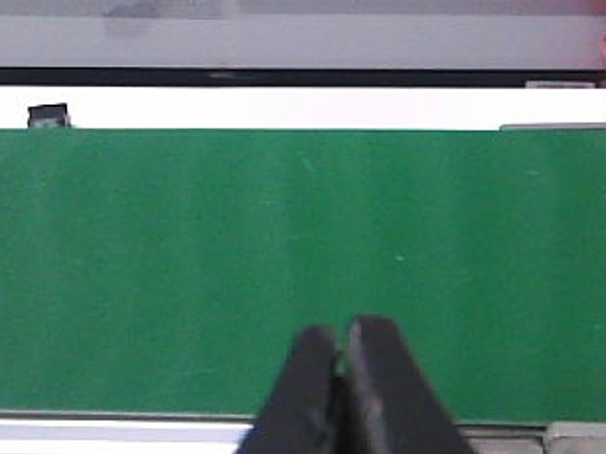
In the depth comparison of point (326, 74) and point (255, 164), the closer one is point (255, 164).
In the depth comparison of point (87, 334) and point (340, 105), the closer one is point (87, 334).
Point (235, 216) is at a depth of 329 millimetres.
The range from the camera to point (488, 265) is 299 millimetres.
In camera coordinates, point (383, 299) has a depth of 289 millimetres.
